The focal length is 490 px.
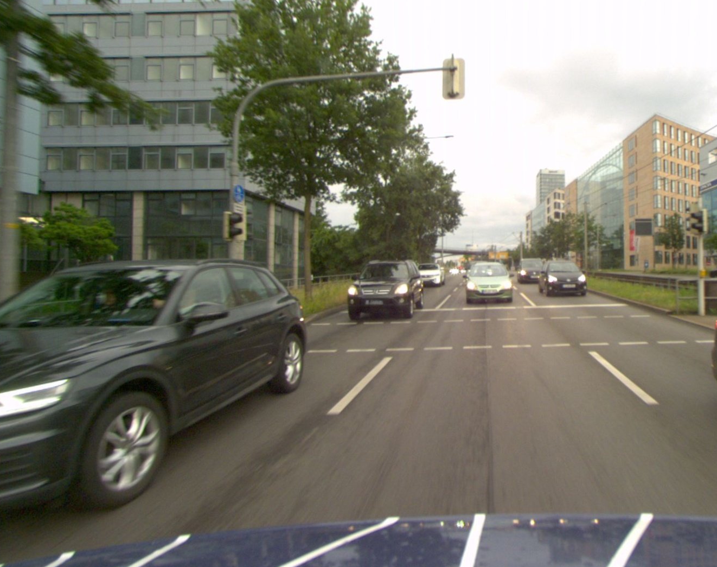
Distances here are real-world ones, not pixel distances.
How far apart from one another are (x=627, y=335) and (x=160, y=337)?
29.1 feet

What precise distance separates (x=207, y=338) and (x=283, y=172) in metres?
14.3

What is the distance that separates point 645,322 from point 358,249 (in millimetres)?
50801

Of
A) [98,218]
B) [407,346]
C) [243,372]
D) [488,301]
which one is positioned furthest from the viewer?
[98,218]

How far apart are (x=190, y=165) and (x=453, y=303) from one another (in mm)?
29605

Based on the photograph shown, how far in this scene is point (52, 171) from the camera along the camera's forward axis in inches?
1707

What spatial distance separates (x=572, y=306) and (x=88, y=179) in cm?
3852

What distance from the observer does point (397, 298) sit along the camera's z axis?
44.2 ft

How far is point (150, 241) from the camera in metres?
42.2

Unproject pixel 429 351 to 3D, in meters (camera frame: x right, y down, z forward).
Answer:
(1.42, 1.28, 9.32)

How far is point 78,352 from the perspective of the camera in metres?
4.22

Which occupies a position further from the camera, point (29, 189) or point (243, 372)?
point (29, 189)

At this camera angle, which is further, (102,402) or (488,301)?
(488,301)

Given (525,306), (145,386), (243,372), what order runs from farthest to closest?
(525,306) > (243,372) > (145,386)

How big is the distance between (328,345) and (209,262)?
3130cm

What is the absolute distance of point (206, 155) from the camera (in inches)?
1712

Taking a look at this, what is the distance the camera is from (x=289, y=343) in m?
6.78

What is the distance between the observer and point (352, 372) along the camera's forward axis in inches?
315

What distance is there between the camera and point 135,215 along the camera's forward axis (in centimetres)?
4194

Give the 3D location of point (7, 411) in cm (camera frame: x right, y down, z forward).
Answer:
(-186, 70, 336)

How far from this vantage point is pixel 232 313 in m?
6.31

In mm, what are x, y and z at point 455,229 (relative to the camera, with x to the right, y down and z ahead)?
(10042, -5392, 48735)

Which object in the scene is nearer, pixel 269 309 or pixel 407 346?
pixel 269 309
